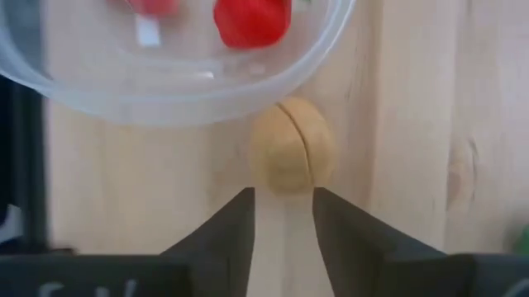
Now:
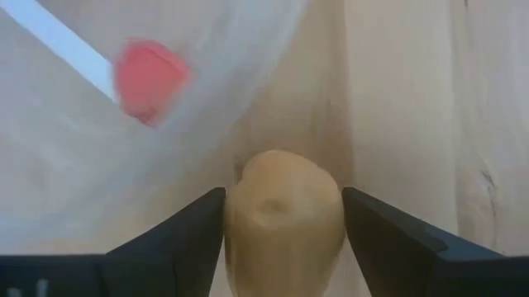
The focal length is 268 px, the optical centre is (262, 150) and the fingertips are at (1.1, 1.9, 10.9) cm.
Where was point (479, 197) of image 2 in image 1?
[464, 159]
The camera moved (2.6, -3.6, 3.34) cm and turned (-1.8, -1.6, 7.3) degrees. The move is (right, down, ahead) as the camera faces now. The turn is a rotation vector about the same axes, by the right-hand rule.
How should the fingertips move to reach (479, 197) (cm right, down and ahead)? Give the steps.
Same point in image 1: (464, 159)
Lens distortion: small
Without the rotation = (464, 159) rotated by (1.8, 1.6, -7.3) degrees = (475, 124)
Disparity in y = 124 - 197 = -73 px
Pixels from centre = 124 - 150 = -26 px
Depth = (focal length * move down - pixels from centre * move ahead) / disparity = (268 * (-3.6) - (-26) * 3.34) / (-73) = (-964.8 - (-86.84)) / (-73) = -877.96 / (-73) = 12.0 cm
Right of the camera ≈ 9.9 cm
Down from the camera ≈ 2.2 cm
From the fingertips = (right, down, depth) - fingertips = (9.9, 2.2, 12.0) - (1.1, 1.9, 10.9) = (8.8, 0.3, 1.1) cm
Would closing now pinch that exact spot? no
